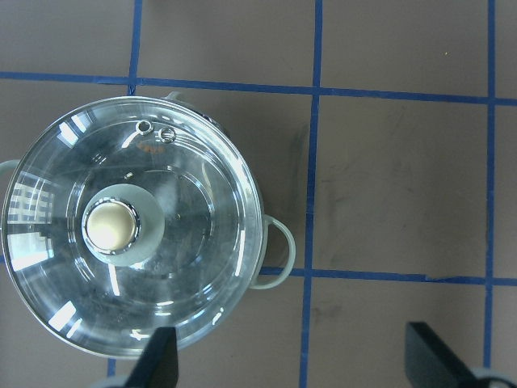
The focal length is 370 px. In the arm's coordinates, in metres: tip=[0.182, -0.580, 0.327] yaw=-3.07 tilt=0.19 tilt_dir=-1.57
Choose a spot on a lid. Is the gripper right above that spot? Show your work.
Lid: at (132, 230)
Going straight down, the gripper lands at: (268, 263)
Offset right in the picture ≈ -0.108 m
Offset up in the picture ≈ 0.045 m
Picture right, in the arm's axes = (cos(yaw), sin(yaw)) = (cos(-3.07), sin(-3.07)) = (-0.997, -0.072)
Picture up, in the arm's axes = (-sin(yaw), cos(yaw)) = (0.072, -0.997)
Move = offset right * picture right + offset up * picture up = -0.108 * (-0.997, -0.072) + 0.045 * (0.072, -0.997) = (0.111, -0.037) m
Target = tip + move = (0.182, -0.580) + (0.111, -0.037) = (0.293, -0.617) m
Distance to move = sqrt(0.111^2 + (-0.037)^2) = 0.117 m
Lined up (within 0.02 m)? 0.117 >= 0.02, so no
